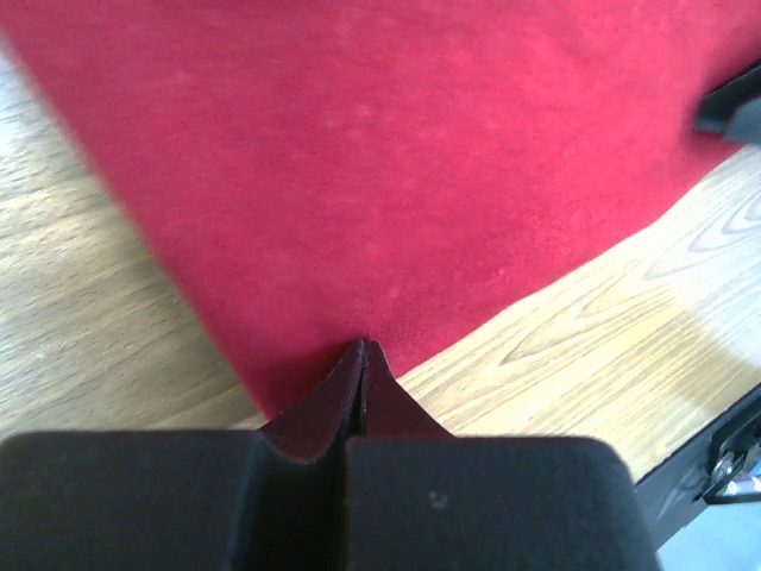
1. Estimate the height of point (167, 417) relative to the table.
About 0.0 in
